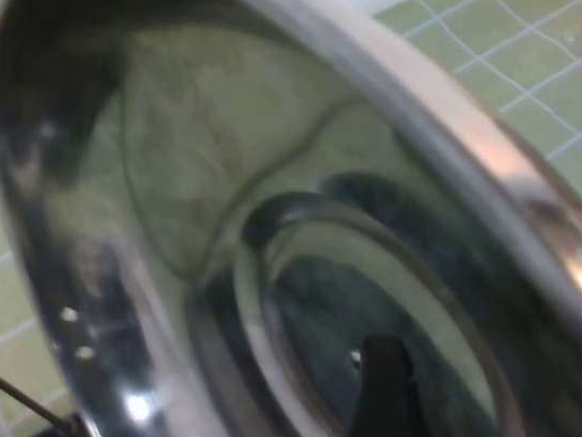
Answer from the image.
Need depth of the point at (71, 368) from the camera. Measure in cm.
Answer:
21.4 centimetres
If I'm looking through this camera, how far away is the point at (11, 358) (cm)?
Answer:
35.8 centimetres
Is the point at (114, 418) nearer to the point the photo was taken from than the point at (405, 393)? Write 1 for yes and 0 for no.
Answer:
0
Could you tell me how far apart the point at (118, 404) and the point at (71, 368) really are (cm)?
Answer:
1.9 centimetres
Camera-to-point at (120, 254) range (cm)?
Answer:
20.9 centimetres
